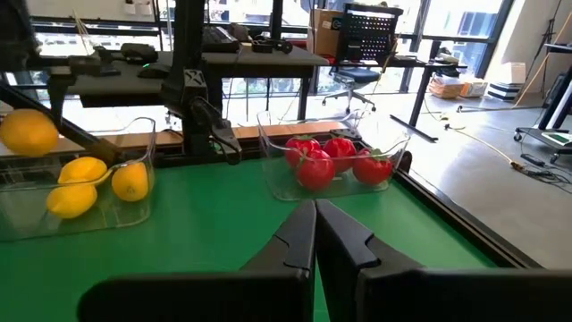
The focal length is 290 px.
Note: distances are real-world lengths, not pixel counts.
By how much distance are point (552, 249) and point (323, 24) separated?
6.988 feet

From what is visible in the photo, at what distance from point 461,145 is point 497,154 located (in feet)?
1.106

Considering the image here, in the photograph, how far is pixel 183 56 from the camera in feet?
1.638

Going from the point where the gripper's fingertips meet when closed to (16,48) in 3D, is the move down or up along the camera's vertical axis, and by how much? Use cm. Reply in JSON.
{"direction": "up", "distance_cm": 13.6}

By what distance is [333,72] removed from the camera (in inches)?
141.05

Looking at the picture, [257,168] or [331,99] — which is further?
[331,99]

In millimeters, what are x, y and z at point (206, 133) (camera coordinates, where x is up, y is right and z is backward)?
(54, -174, -581)

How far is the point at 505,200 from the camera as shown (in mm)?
2180

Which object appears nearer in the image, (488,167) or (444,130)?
(488,167)

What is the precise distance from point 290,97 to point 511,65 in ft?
12.582

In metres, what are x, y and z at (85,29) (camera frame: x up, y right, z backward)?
(1.134, -1.810, -2.474)

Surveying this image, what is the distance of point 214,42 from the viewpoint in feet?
2.862

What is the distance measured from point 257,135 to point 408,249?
41.2 centimetres

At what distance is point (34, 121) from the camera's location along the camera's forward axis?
390 mm

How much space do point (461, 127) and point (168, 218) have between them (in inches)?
154.35

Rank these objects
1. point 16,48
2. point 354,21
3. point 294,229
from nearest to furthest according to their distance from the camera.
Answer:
point 294,229, point 16,48, point 354,21

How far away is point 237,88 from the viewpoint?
3.247 m

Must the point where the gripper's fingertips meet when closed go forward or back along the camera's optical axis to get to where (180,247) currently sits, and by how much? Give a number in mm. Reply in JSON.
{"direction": "forward", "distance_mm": 272}

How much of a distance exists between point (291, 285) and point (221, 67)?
0.897 meters

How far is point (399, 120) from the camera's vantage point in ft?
11.520

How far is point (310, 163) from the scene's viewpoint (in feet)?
1.591

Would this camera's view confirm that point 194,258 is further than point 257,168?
No

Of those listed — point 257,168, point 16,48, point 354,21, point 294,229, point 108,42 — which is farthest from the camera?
point 108,42

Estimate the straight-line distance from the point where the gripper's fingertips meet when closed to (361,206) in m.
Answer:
0.408

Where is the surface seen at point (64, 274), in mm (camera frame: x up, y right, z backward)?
(-132, -265, -330)

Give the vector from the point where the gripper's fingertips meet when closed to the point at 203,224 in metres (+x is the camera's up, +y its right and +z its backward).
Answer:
(-0.077, -0.143, -0.314)

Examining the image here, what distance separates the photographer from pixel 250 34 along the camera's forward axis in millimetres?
1168
